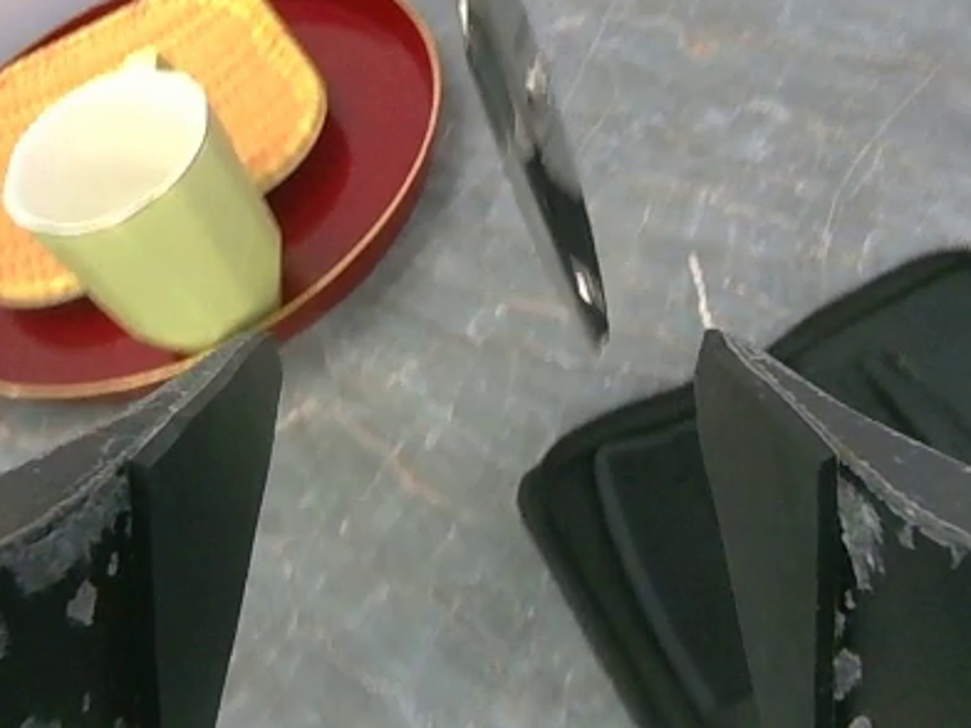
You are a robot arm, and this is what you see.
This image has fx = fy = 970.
**Question:** Determine the left-right offset of the pale yellow cup at column 139, row 167 from the fingertips. Reply in plain English.
**Answer:** Looks like 14.0cm left.

**Question:** Work out how far the pale yellow cup at column 139, row 167 is from the camera's viewpoint. Reply in plain English.
**Answer:** Roughly 38.5cm.

